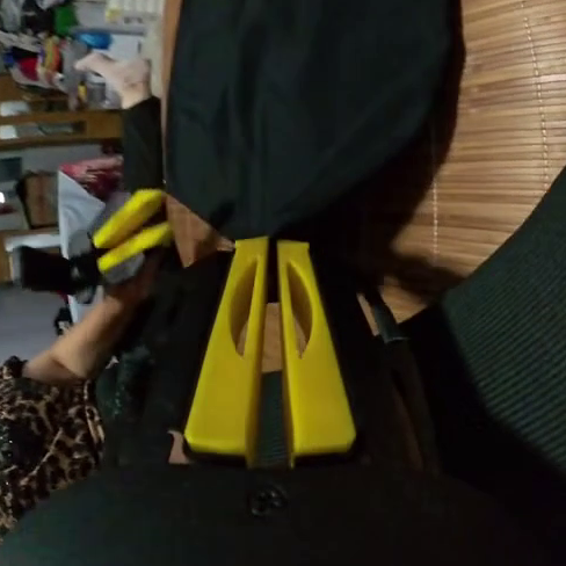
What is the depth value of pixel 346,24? about 27.4 centimeters
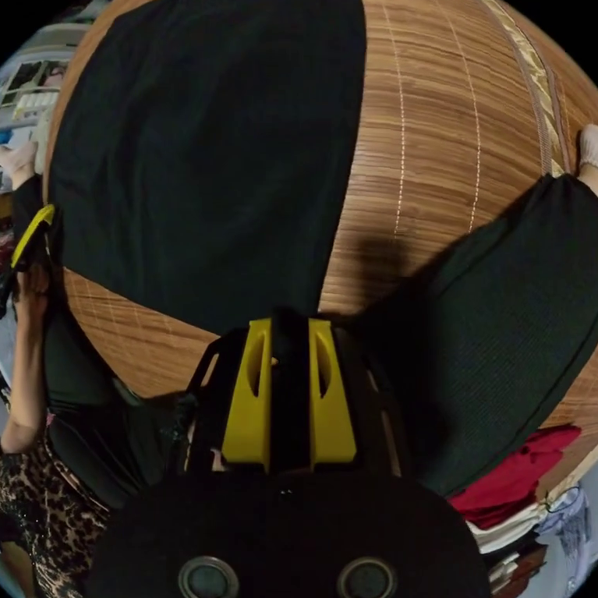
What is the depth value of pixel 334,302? about 27.4 centimeters
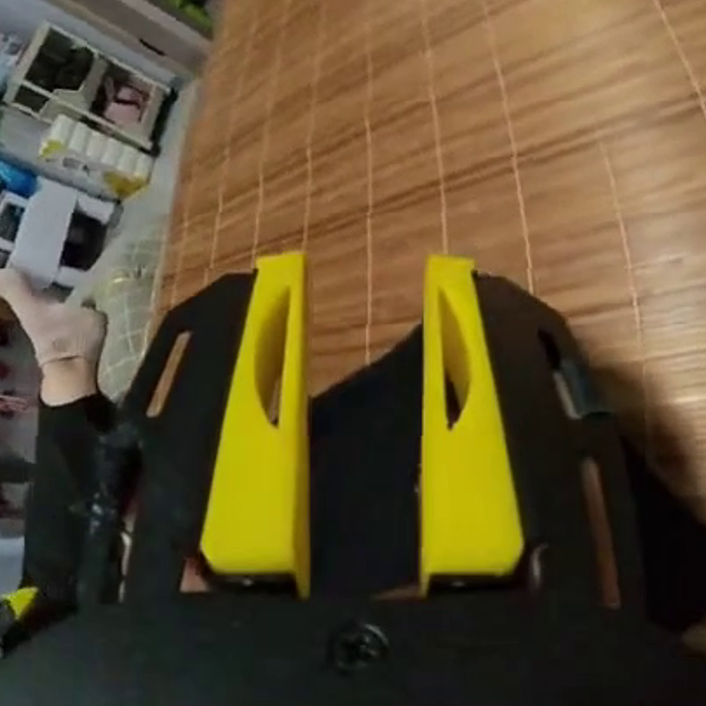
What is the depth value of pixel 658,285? about 28.3 centimeters
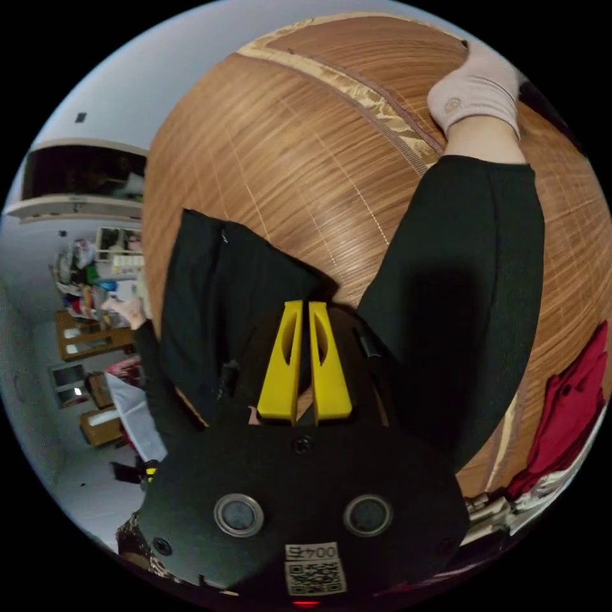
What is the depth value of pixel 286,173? about 28.7 centimeters
